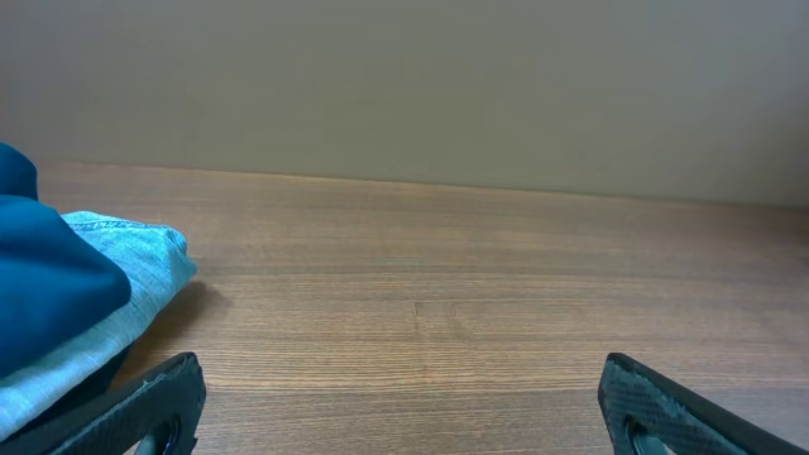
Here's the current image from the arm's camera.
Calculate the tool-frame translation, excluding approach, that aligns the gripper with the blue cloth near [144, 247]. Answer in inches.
Left 7.7 in; down 3.0 in.
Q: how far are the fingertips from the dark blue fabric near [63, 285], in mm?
229 mm.
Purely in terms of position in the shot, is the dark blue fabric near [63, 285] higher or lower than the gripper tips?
Higher.
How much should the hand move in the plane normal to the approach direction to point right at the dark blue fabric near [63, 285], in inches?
Left 7.4 in; down 2.2 in.
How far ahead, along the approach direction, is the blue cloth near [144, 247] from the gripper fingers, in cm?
19.7 cm.
